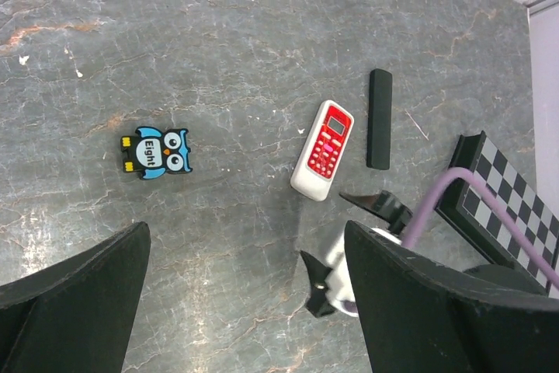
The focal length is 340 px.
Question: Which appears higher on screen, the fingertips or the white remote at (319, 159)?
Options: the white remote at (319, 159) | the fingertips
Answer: the white remote at (319, 159)

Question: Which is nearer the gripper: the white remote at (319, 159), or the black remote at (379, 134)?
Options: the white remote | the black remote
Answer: the white remote

